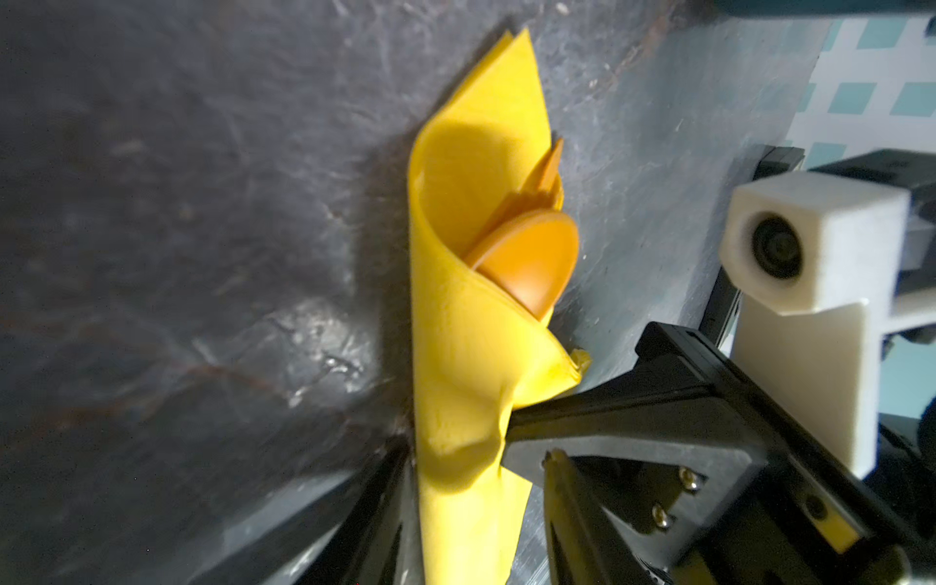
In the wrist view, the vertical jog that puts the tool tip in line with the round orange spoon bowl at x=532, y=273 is 5.2 centimeters up.
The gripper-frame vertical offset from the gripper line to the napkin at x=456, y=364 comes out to 3.5 centimeters up.
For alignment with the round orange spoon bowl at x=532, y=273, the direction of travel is right.
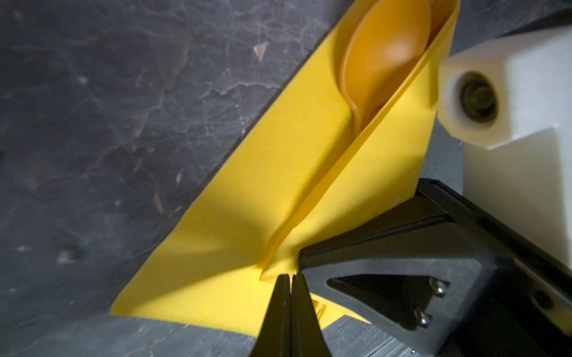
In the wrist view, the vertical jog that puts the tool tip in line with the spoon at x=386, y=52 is 9.2 centimeters up.
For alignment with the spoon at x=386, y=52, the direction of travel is right.
